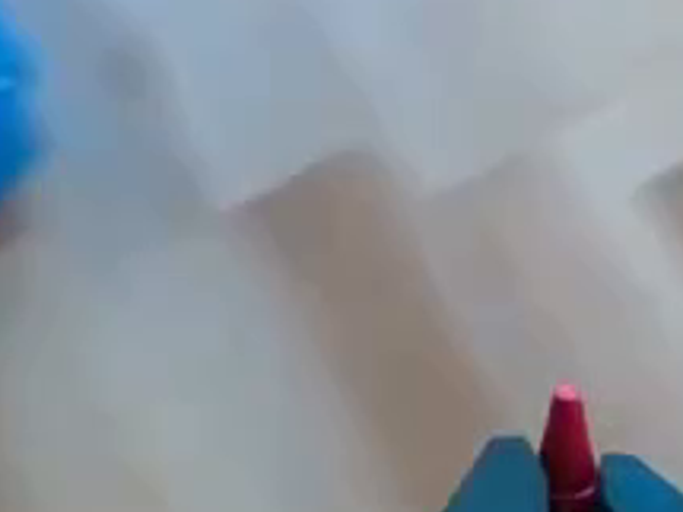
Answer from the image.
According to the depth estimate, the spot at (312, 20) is 10.5 inches from the camera.
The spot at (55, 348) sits 10.1 inches from the camera.
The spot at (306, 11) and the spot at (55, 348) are 4.1 inches apart.
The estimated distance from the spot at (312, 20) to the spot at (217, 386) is 3.7 inches.
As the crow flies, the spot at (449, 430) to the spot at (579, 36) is 4.1 inches.
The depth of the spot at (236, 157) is 10.3 inches.
